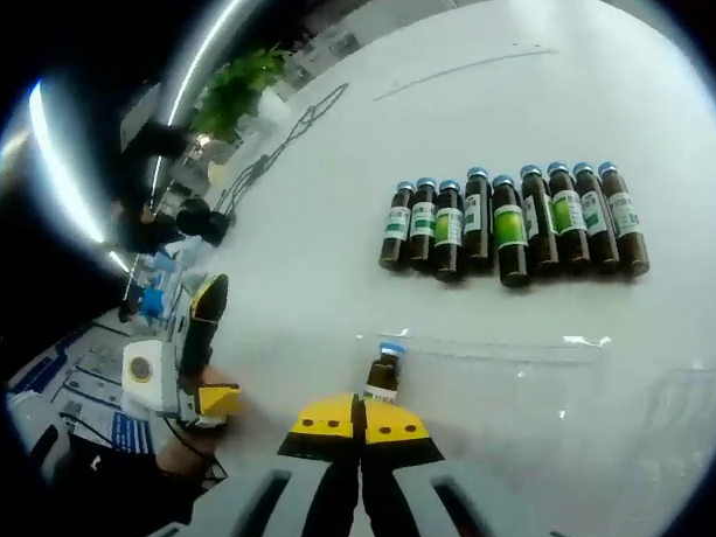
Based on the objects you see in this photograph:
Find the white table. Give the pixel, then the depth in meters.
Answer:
[331, 283], 0.211 meters

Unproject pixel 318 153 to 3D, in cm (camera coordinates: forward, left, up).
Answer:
(34.6, 6.1, 17.6)

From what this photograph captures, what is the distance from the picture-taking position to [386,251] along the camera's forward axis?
0.160 meters

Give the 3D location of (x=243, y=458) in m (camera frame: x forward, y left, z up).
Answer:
(0.203, 0.138, -0.221)

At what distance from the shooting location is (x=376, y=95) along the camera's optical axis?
12.57 inches

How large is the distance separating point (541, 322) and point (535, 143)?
13.2 centimetres

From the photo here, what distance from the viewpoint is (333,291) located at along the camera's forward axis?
205 mm

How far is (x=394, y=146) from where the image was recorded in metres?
0.232

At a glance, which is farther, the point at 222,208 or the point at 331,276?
the point at 222,208

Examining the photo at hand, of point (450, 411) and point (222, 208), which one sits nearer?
point (450, 411)

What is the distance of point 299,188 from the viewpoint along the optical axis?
33.4cm

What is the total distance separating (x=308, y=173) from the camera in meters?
0.336

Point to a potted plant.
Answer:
(243, 91)

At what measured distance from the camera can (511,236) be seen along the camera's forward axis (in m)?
0.109

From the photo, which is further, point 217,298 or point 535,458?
point 217,298

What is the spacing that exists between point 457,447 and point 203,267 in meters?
0.667

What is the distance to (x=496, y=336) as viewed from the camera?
11.2cm

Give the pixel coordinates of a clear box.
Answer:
[542, 392]

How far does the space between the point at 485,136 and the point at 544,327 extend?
15.5cm

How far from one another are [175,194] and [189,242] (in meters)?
5.467
